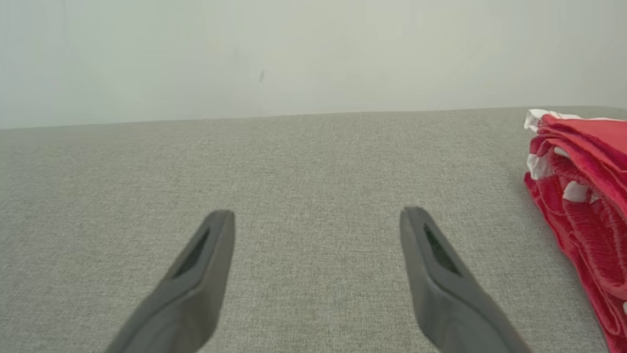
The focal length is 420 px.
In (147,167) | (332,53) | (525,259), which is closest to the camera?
(525,259)

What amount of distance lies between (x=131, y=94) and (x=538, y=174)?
1.983ft

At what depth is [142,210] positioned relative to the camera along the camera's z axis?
31.7 centimetres

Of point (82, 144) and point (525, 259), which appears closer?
point (525, 259)

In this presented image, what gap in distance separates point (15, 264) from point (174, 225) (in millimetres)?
104

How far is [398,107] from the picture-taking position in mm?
649

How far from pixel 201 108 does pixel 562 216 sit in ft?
1.810

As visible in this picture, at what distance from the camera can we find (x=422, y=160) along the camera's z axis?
35.7 centimetres

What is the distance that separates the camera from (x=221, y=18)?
2.001 feet

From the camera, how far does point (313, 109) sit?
664 millimetres

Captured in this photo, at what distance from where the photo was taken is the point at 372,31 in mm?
600

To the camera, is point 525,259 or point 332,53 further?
point 332,53

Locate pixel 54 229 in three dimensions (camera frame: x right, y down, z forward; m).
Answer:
(-0.188, 0.038, 0.307)

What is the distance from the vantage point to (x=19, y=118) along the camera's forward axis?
71.2 cm

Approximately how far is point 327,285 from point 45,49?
0.633 meters

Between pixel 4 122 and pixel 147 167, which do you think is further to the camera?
pixel 4 122

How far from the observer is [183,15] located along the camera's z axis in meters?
0.612

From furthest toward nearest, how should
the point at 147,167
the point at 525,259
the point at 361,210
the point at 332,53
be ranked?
the point at 332,53
the point at 147,167
the point at 361,210
the point at 525,259

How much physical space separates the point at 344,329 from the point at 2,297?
21.2cm

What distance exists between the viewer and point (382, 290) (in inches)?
9.24

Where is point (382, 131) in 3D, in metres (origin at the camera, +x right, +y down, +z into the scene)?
(0.070, -0.045, 0.422)

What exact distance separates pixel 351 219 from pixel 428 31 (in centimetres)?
40.5

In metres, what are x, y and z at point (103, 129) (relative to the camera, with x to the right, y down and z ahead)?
(-0.235, -0.052, 0.482)
